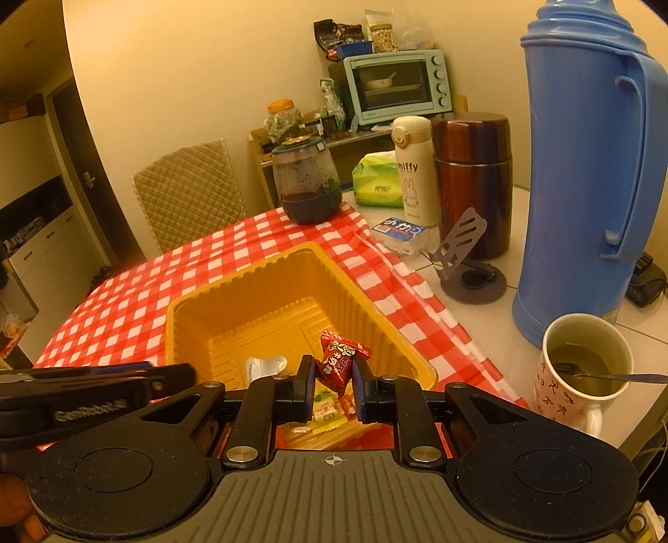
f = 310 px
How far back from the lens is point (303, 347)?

0.348 meters or so.

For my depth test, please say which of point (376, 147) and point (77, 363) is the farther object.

Point (376, 147), by depth.

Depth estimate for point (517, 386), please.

Maybe 0.246 meters.

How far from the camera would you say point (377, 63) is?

I'd estimate 0.970 meters.

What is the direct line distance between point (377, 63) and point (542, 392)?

I'd say 1.228 meters.

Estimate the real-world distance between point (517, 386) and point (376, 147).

About 1.192 meters.

